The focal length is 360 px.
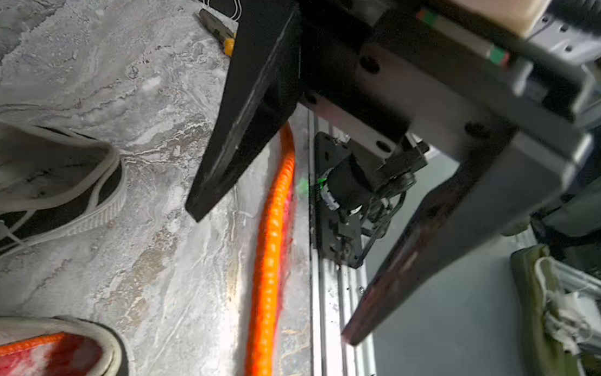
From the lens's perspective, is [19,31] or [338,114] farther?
[19,31]

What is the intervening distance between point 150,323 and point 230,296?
8.6 centimetres

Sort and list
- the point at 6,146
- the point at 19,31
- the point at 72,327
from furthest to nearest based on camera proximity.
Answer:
the point at 19,31 > the point at 6,146 > the point at 72,327

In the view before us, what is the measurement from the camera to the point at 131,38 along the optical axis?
45.4cm

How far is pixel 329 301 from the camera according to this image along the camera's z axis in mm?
448

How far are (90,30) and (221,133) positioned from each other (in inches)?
16.18

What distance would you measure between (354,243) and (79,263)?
33.6 centimetres

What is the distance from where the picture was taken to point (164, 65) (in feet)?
1.522

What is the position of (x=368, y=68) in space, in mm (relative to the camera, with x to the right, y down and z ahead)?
(23, -40, 136)

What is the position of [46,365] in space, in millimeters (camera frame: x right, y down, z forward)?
(-179, 117, 232)

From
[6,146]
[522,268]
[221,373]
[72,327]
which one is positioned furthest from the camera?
[522,268]

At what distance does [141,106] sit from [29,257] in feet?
0.667

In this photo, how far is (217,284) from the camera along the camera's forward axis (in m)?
0.371

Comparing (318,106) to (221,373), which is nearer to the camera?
(318,106)

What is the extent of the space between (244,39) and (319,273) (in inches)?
14.36

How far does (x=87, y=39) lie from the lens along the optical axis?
1.357ft

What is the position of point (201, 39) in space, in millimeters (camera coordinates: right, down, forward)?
(-150, -205, 528)

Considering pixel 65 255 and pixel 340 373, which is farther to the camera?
pixel 340 373

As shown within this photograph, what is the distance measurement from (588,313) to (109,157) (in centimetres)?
92.3

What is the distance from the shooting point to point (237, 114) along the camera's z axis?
123 millimetres

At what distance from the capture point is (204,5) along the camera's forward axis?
57.1 cm

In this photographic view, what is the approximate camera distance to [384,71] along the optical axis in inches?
5.10

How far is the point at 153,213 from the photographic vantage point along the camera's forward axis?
1.195 feet
